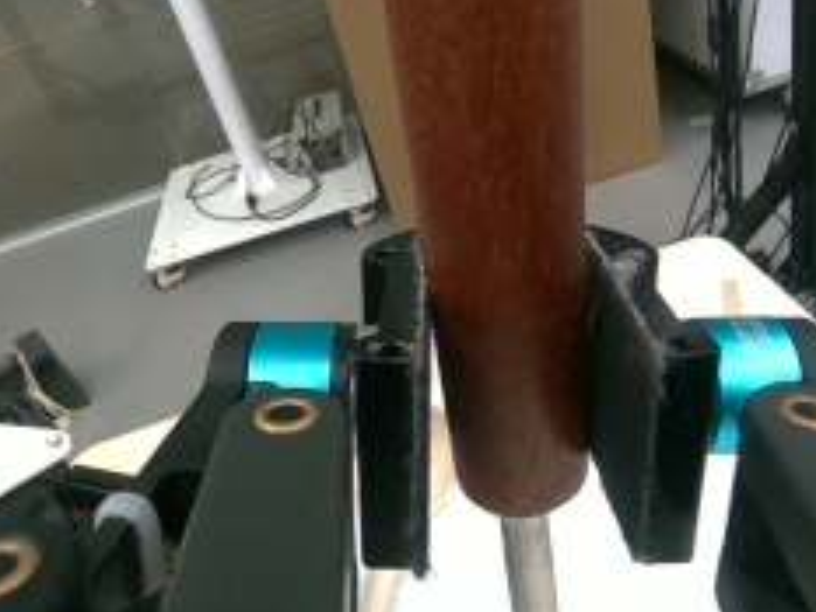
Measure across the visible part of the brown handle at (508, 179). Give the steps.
Physical span ~ 1.9 cm
Edges: (415, 182), (583, 178)
Span in the image = sqrt((583 - 415)**2 + (182 - 178)**2) = 168 px
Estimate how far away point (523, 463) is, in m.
0.098
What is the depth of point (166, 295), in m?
2.086
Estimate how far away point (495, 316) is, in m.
0.088
